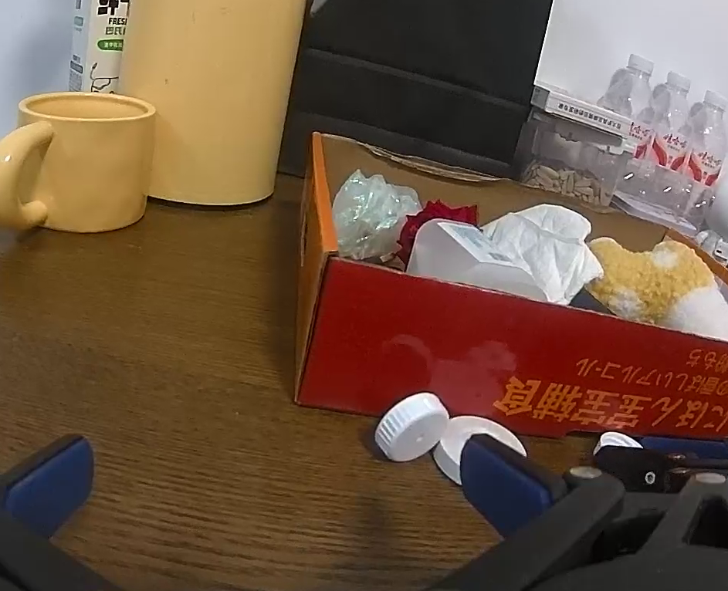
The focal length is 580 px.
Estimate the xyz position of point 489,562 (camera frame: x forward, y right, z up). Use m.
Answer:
(0.072, 0.018, -0.036)

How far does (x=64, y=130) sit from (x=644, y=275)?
0.365m

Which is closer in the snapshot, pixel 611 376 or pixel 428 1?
pixel 611 376

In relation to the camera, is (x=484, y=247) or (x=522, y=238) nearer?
(x=484, y=247)

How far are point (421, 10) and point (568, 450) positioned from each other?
0.431 metres

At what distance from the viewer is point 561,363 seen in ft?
0.798

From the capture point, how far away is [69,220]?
1.095ft

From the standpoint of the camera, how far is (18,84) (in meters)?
0.612

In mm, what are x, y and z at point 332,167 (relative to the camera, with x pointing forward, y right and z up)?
(423, -22, 95)

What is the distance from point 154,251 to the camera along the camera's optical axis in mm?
344

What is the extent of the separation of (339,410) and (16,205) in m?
0.218

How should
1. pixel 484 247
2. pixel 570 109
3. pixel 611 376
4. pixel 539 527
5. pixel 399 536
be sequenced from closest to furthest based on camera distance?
pixel 539 527 < pixel 399 536 < pixel 611 376 < pixel 484 247 < pixel 570 109

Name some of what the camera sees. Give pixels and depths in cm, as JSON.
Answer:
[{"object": "wooden worktop", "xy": [144, 339], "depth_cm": 26.1}, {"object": "yellow mug", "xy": [86, 161], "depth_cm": 31.9}, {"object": "yellow jug", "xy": [221, 44], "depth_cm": 37.5}]

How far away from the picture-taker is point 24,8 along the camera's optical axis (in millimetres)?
569

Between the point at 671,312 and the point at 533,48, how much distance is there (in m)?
0.321

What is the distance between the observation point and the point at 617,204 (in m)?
0.607

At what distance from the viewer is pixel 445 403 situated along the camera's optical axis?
249 millimetres

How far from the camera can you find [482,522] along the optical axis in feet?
0.683
